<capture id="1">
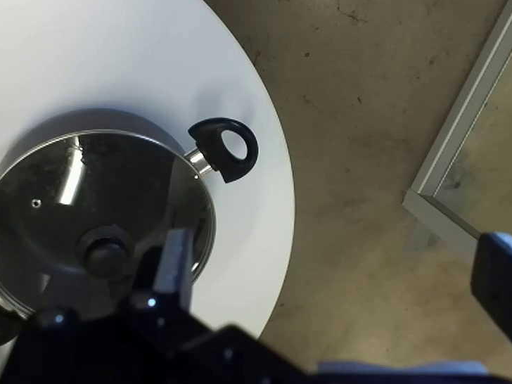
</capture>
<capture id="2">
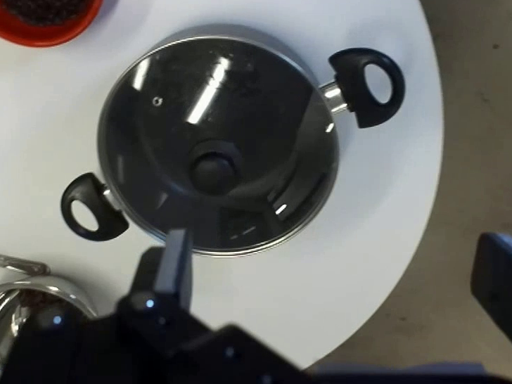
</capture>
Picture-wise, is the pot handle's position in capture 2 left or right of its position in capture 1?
left
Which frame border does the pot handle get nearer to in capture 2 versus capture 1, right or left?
left
